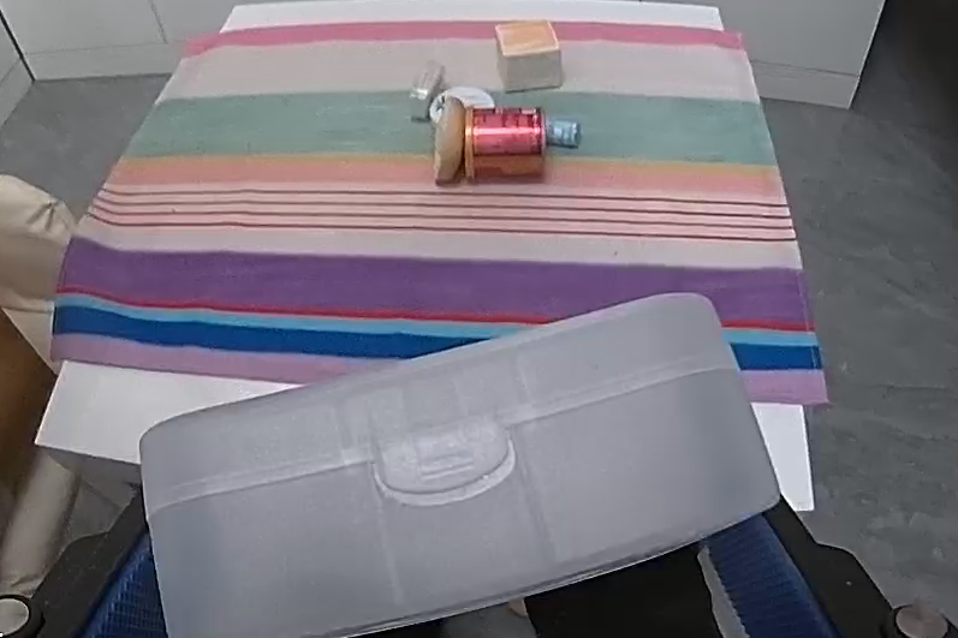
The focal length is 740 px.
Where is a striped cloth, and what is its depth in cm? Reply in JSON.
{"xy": [274, 231], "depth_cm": 58.3}
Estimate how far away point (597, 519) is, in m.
0.082
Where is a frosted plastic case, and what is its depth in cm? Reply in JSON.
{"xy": [542, 458], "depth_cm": 8.5}
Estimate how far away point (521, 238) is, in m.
0.561
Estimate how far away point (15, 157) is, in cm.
138.1
